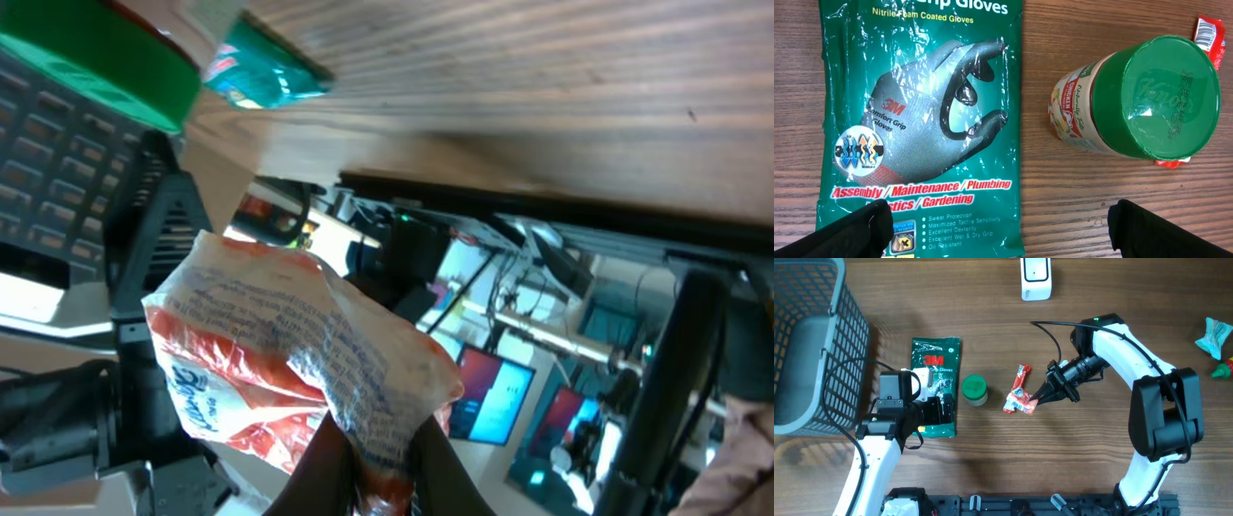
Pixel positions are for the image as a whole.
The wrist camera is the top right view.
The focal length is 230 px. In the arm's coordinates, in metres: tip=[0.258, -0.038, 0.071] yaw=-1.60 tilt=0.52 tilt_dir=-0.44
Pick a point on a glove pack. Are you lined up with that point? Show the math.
Glove pack: at (918, 129)
Where the gripper would land: (980, 178)
Error right in the picture ≈ -0.042 m
Error up in the picture ≈ 0.034 m
Picture right, in the arm's axes = (cos(yaw), sin(yaw)) = (cos(-1.60), sin(-1.60)) = (-0.029, -1.000)
Picture up, in the arm's axes = (-sin(yaw), cos(yaw)) = (1.000, -0.029)
Move = error right × picture right + error up × picture up = -0.042 × (-0.029, -1.000) + 0.034 × (1.000, -0.029) = (0.035, 0.041) m
Goal = tip + move = (0.258, -0.038) + (0.035, 0.041) = (0.293, 0.003) m
Distance to move = √(0.035² + 0.041²) = 0.054 m
Lined up (within 0.02 m)? 0.054 ≥ 0.02, so no
